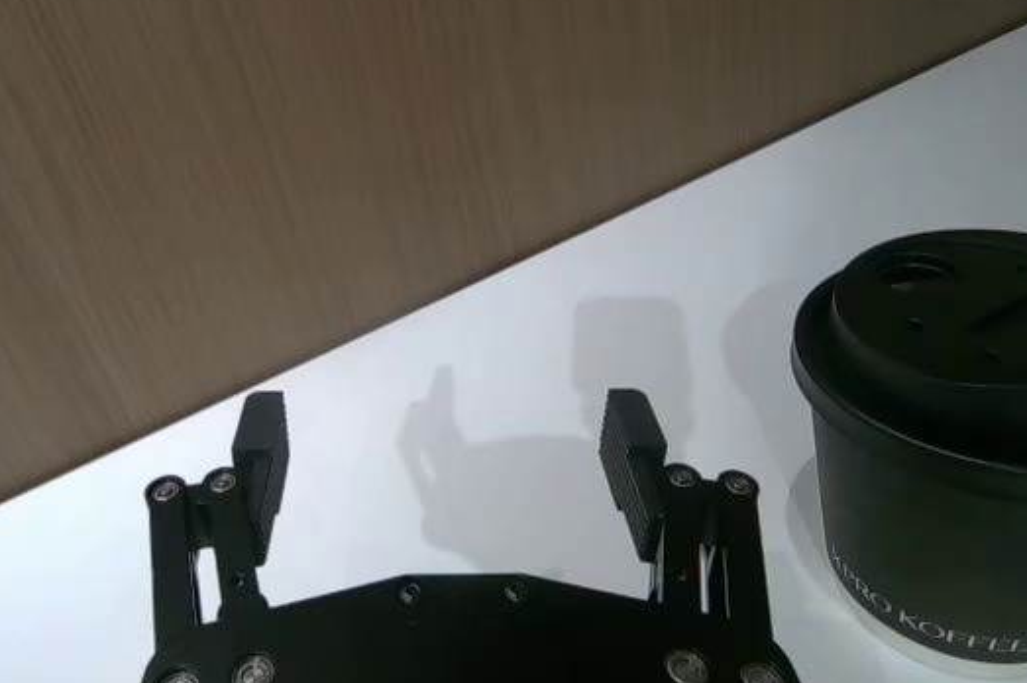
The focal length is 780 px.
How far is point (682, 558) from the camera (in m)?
0.143
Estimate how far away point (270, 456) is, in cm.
16.5
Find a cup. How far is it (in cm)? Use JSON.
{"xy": [931, 448], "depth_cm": 17.0}
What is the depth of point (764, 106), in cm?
50.2
